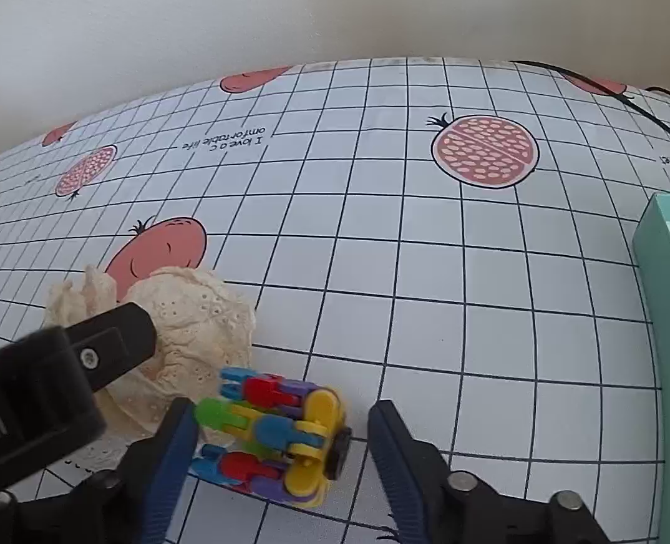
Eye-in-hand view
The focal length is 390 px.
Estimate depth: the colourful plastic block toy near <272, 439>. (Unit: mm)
94 millimeters.
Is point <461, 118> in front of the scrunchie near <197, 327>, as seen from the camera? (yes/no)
No.
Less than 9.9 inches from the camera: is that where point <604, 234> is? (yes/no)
Yes.
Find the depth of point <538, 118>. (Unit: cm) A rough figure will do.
21 centimeters.
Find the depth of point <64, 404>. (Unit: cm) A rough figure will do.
5 centimeters.
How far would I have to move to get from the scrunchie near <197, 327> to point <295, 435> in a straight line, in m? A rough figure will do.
0.07 meters.
